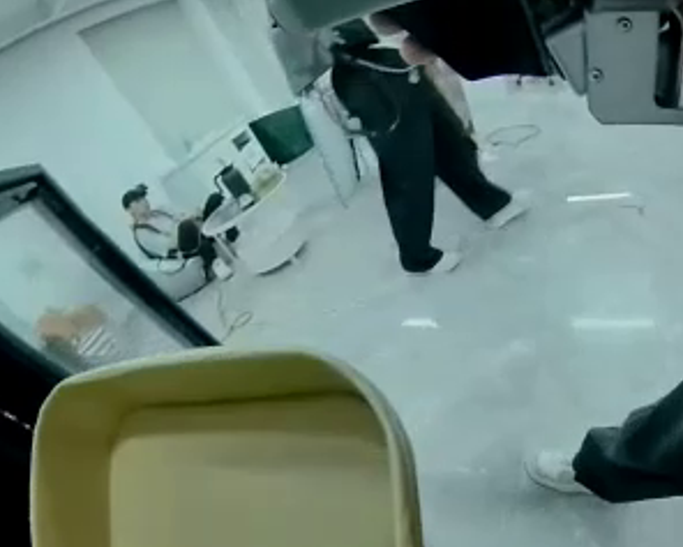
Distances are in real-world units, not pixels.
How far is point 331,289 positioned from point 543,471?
4.262 ft

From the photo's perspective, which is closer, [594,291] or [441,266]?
[594,291]

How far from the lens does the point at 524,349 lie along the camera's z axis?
100.3 centimetres

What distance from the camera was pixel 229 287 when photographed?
94.88 inches

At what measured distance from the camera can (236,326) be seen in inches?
76.91

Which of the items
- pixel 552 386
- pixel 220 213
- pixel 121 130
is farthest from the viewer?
pixel 121 130

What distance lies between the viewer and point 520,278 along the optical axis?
1.261 meters

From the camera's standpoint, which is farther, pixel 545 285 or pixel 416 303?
pixel 416 303

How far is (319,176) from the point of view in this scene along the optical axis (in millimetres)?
3387

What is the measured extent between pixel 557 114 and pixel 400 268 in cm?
195.9

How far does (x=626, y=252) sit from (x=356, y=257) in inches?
49.99

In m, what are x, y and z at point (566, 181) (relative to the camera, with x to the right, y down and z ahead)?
(1.136, -0.551, 1.658)

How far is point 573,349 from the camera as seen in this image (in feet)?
3.011

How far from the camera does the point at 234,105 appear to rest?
13.785ft

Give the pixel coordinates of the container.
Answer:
(211, 499)

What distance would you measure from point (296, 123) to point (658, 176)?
10.774 ft

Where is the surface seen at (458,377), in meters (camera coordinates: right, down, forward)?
(0.376, 0.325, 1.047)

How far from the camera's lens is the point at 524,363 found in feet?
3.174
